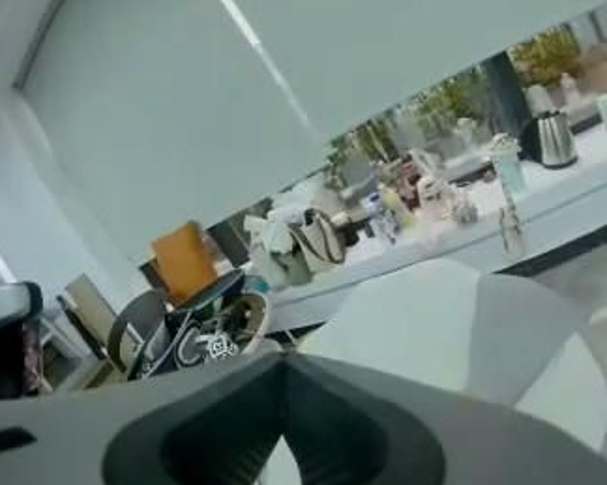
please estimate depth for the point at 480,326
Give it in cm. about 67.0 centimeters
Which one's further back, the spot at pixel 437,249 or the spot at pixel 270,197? the spot at pixel 270,197
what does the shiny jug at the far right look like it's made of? metal, maybe stainless steel
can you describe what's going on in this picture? it's a tilted view of a room with a big pale blind pulled most of the way down over a window. a cluttered ledge runs below it, with bags, bottles and other small stuff, and there's a jumble of dark items at the left. the dark gripper fills the bottom of the frame, and some greenery shows through the glass.
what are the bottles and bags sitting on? they're on a long white ledge that runs along under the window.
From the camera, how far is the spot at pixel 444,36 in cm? about 85.3 centimeters
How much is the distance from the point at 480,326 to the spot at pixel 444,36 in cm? about 101.6 centimeters
